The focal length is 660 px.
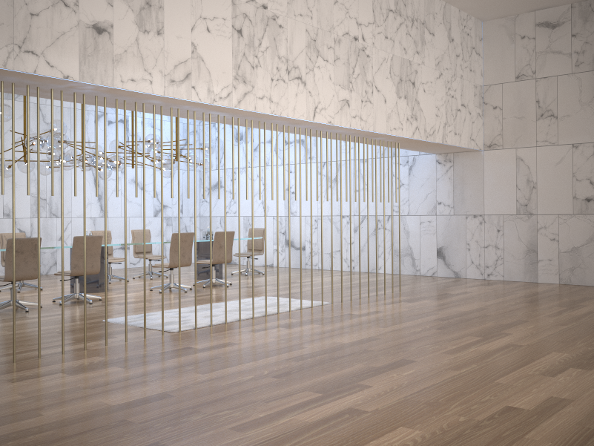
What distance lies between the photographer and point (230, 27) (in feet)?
24.2

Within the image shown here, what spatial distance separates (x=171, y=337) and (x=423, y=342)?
258 centimetres

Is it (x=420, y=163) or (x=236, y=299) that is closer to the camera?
(x=236, y=299)

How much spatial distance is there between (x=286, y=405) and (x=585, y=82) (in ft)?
31.7

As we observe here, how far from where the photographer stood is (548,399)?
15.1 ft

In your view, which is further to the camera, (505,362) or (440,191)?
(440,191)

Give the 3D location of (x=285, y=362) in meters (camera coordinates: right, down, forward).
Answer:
(-0.10, 1.21, 5.71)

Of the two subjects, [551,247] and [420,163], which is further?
[420,163]

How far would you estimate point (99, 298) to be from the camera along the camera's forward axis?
32.4 ft

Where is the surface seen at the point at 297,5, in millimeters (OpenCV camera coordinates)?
(-1, -2769, 8341)

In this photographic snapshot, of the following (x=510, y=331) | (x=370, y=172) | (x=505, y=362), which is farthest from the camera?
(x=370, y=172)

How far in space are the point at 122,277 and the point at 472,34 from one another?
8455 millimetres

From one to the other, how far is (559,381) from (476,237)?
8.10 meters

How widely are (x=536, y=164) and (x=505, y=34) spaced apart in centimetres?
255

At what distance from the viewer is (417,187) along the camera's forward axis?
45.3 ft

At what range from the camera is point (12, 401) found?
14.7 ft

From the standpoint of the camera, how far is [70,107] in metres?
14.7

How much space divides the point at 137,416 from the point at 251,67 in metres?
4.68

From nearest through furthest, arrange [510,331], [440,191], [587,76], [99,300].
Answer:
1. [510,331]
2. [99,300]
3. [587,76]
4. [440,191]

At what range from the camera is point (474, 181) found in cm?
1303

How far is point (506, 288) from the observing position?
11.4m

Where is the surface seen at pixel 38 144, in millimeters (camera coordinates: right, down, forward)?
(-2333, -710, 5831)

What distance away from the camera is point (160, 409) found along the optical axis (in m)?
4.32
